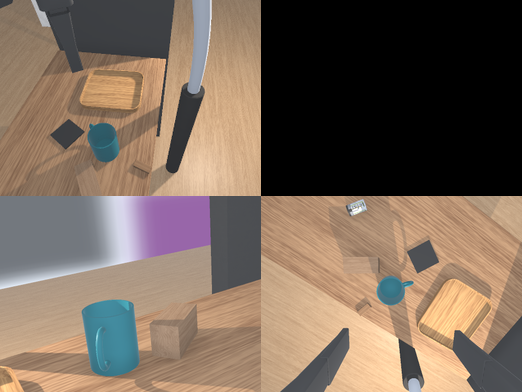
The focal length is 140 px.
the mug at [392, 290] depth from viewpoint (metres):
0.522
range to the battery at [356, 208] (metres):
0.446
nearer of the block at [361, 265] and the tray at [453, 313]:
block
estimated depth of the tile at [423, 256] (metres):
0.498
